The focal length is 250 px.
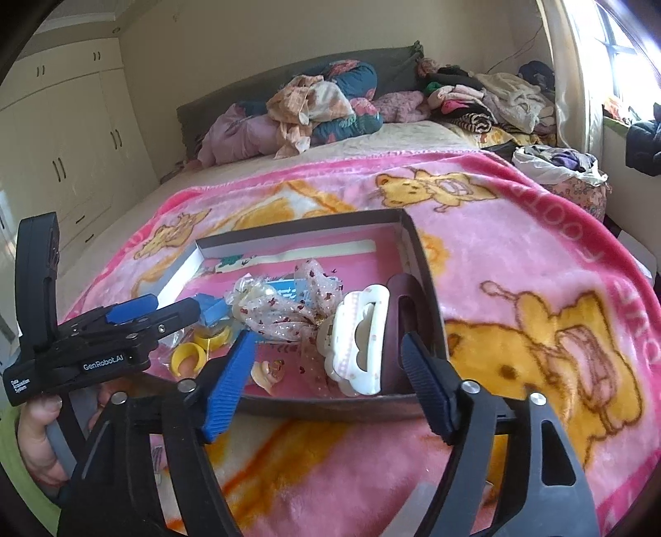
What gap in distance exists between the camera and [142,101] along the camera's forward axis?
1713 millimetres

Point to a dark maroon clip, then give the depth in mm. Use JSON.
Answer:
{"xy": [405, 313], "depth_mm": 179}

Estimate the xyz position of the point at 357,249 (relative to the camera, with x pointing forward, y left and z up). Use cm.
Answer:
(29.5, -3.4, 2.5)

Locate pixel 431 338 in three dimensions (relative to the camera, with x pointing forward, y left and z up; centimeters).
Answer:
(15.6, -6.9, -4.5)

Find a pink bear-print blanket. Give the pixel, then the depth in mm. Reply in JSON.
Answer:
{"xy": [537, 289], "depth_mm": 184}

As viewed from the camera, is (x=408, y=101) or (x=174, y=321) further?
(x=408, y=101)

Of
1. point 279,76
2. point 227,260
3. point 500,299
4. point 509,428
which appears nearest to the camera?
point 509,428

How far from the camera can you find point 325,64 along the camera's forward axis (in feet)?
3.574

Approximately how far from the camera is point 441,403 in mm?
67

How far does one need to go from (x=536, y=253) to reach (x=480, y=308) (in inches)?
4.98

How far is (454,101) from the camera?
3.530 feet

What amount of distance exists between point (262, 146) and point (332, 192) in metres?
0.855

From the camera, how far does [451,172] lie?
0.459 m

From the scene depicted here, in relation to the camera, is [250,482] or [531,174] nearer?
[250,482]

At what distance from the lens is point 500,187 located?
1.136 ft

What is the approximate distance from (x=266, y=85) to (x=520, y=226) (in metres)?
2.050

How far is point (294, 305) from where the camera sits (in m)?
0.185

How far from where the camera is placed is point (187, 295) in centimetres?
29.5

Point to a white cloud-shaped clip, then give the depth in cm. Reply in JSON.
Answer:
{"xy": [359, 343], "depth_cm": 15.3}

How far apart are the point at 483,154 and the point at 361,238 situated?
0.519m
